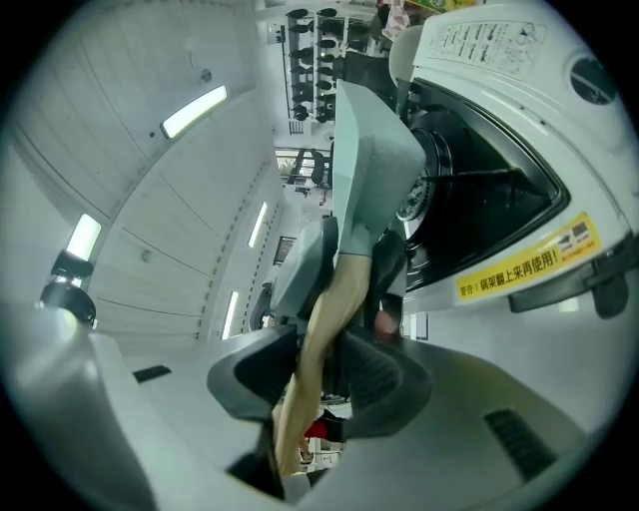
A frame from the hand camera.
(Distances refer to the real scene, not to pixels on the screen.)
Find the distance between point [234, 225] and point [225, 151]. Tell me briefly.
I get 1.40 meters.

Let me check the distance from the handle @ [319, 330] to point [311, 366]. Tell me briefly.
Roughly 0.02 meters in a straight line.

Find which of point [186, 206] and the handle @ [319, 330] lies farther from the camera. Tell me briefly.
Point [186, 206] lies farther out.

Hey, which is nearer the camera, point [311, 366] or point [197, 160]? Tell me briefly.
Point [311, 366], I think.

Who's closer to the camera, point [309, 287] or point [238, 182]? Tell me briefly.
Point [309, 287] is in front.

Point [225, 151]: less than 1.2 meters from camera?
no

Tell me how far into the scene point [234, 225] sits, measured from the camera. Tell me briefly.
It's roughly 2.79 meters from the lens.

